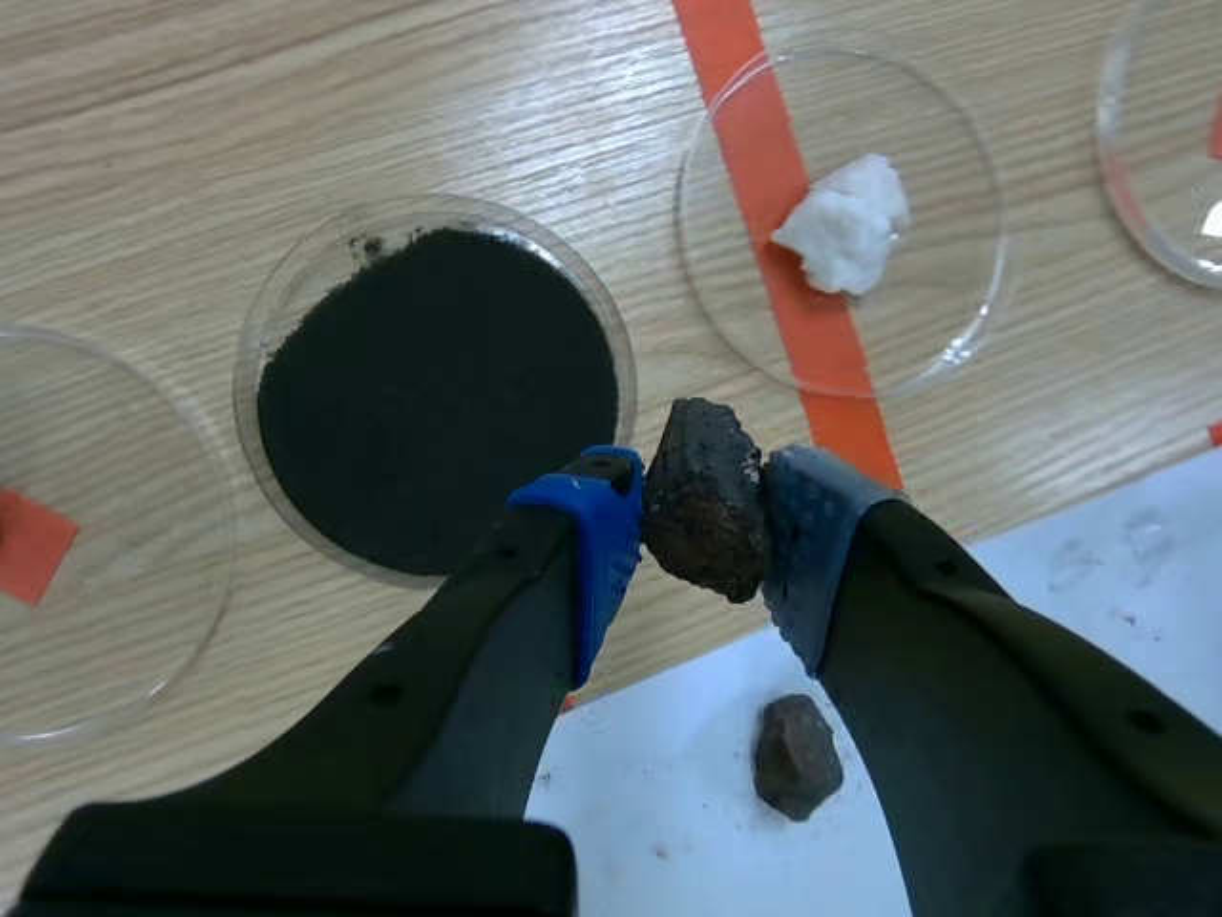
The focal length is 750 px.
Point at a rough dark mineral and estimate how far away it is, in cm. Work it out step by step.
Position in the image: (799, 772)
Edge pixels: (777, 701), (809, 817)
Span in the image = sqrt((809 - 777)^2 + (817 - 701)^2) = 120 px
True span ≈ 2.9 cm
Distance from the camera = focal length * true span / span in the image = 750 * 2.9 / 120 = 18.1 cm
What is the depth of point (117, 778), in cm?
17.4
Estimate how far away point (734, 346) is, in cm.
19.7
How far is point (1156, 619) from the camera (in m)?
0.222
